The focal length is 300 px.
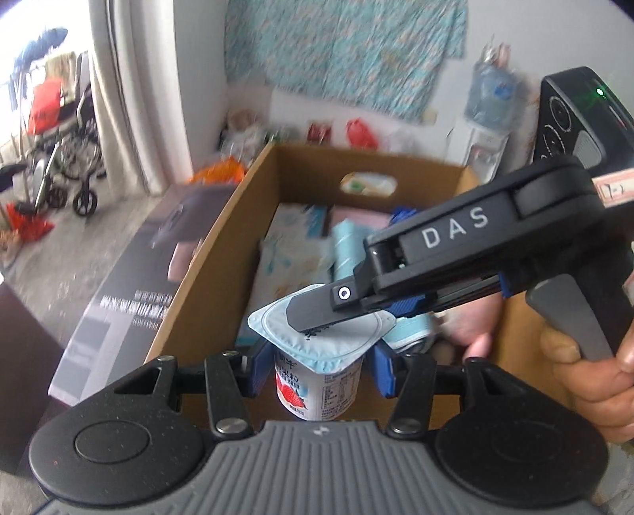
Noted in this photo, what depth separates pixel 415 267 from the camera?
0.074 meters

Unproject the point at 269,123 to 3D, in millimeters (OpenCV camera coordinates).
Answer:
(-347, -943, 1740)

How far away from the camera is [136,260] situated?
44.7 centimetres

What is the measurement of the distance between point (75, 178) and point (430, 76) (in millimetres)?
2130

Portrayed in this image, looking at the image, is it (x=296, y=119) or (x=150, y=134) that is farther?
(x=296, y=119)

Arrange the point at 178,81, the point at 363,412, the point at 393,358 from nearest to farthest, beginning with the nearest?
the point at 393,358 < the point at 363,412 < the point at 178,81

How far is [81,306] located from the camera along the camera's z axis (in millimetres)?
845

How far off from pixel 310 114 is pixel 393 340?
5.810ft

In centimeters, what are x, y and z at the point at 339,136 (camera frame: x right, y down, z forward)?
(10.6, -85.6, 177.9)

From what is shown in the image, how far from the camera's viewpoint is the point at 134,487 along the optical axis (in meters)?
0.035

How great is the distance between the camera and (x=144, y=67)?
959 millimetres

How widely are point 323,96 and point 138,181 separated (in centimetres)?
117.6

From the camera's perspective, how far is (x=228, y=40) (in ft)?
4.367

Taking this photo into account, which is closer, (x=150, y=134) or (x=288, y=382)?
(x=288, y=382)

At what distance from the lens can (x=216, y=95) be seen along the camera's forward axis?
56.94 inches

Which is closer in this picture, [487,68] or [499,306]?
[499,306]

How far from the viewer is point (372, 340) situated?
131 mm

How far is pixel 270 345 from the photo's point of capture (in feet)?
0.431

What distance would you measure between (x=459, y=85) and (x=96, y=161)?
219.4 cm

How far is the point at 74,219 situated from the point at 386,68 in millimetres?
1987

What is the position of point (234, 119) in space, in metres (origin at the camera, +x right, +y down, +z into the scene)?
(-0.547, -0.929, 1.611)

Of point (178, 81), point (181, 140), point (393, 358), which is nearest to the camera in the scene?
point (393, 358)

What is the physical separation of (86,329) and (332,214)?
421 mm
